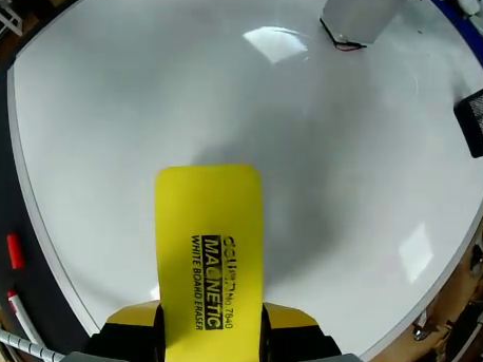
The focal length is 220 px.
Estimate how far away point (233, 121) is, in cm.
15.3
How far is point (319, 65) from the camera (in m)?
0.147
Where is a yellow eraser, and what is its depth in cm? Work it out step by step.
Pixel: (208, 206)
Edge pixels: (158, 271), (262, 271)
Apparent size = 262 - 158 = 104 px
Real size ≈ 4.3 cm
Distance from the camera = focal length × real size / apparent size = 220 × 4.3 / 104 = 9.1 cm
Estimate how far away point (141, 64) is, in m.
0.163
